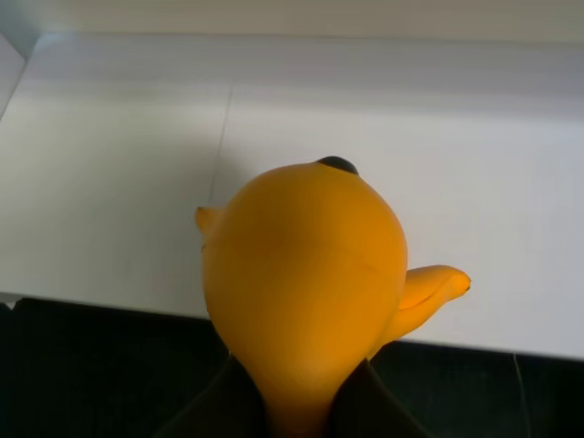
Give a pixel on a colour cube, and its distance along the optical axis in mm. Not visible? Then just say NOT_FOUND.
NOT_FOUND
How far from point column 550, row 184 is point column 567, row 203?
14 mm
